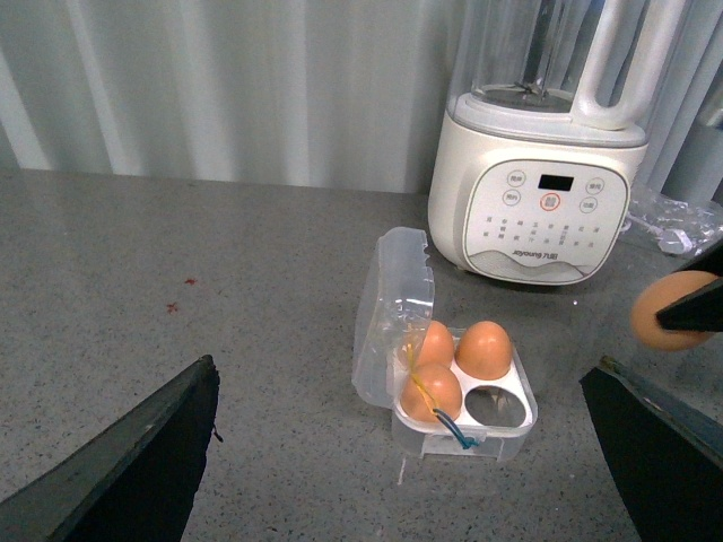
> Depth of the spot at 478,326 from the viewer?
34.2 cm
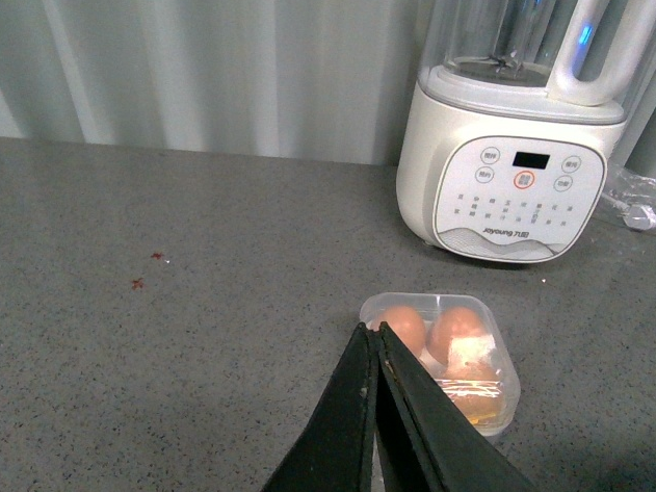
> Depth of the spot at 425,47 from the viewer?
45.1 cm
